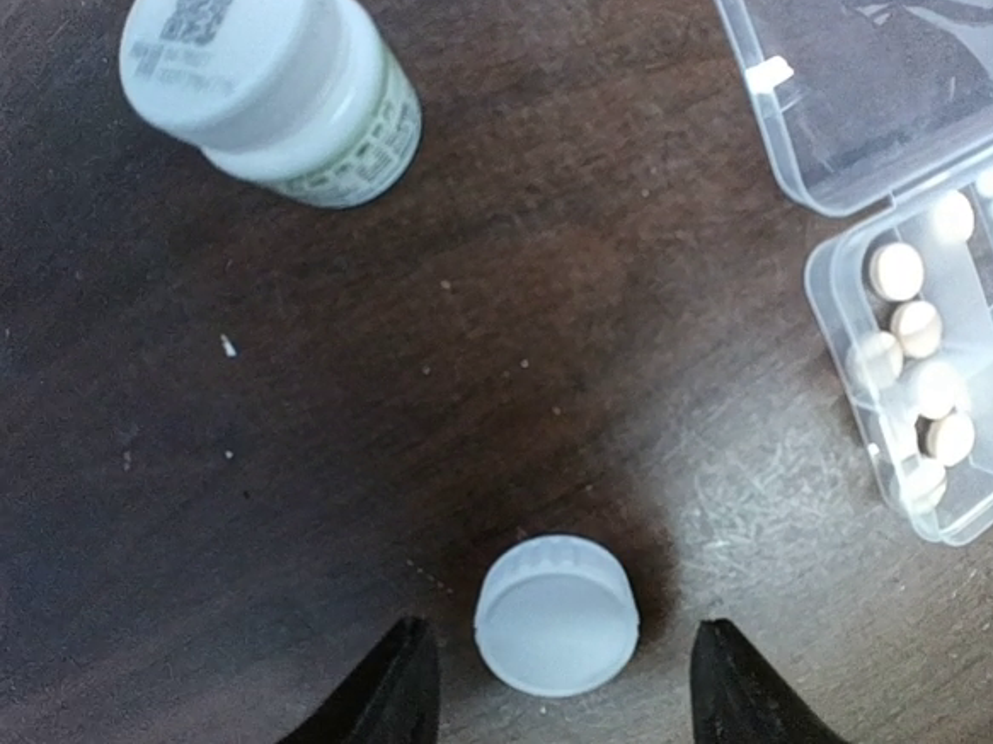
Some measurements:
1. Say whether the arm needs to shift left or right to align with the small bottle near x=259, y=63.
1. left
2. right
1
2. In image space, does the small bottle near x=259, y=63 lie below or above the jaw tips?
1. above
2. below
1
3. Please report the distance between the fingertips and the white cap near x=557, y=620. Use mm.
6 mm
